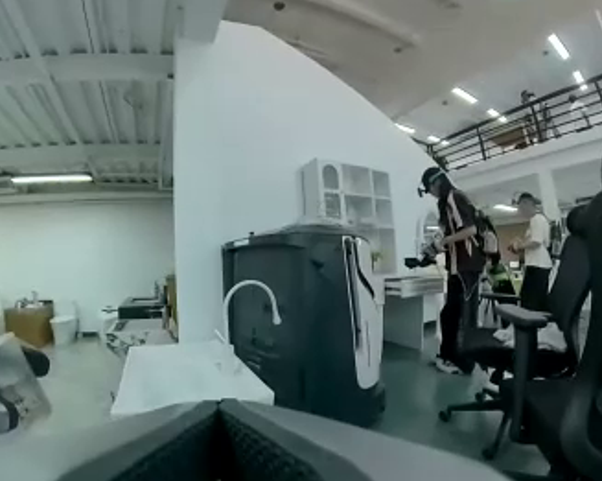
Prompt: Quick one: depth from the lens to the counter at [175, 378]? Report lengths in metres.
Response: 0.83

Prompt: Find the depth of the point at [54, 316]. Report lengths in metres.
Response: 3.21

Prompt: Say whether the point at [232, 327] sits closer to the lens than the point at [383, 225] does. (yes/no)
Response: yes

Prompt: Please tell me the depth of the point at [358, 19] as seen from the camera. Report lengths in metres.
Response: 5.10

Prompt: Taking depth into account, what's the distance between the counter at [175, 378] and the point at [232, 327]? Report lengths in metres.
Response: 0.53

